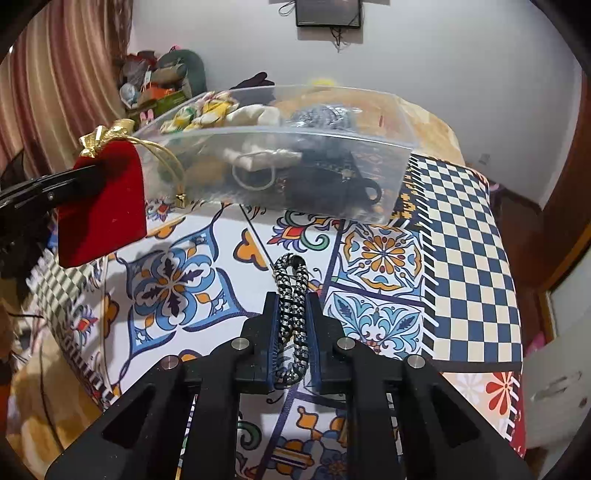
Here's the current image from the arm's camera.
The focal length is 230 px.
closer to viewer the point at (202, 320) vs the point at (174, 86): The point at (202, 320)
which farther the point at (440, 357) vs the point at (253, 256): The point at (253, 256)
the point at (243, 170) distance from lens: 0.163 m
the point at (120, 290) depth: 0.149 m
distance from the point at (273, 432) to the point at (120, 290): 0.156 m
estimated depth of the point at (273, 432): 0.085 m
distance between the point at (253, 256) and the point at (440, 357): 0.142 m
